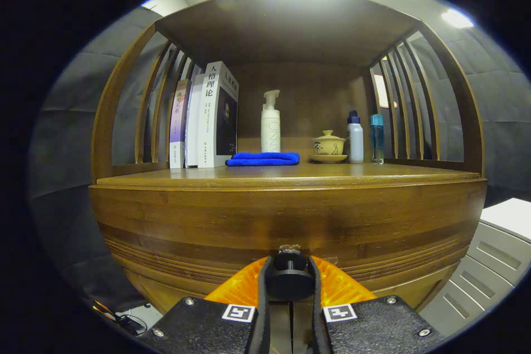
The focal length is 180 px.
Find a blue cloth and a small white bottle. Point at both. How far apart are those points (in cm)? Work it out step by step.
Blue cloth: at (244, 159), depth: about 35.6 cm
Small white bottle: at (271, 114), depth: about 37.7 cm
Offset across the image: about 13.0 cm
Depth offset = 37.7 - 35.6 = 2.1 cm
Total distance = sqrt(offset across the image^2 + depth offset^2) = sqrt(13.0^2 + 2.1^2) = 13.2 cm
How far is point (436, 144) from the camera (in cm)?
24.4
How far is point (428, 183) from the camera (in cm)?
13.7
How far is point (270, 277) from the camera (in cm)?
11.3
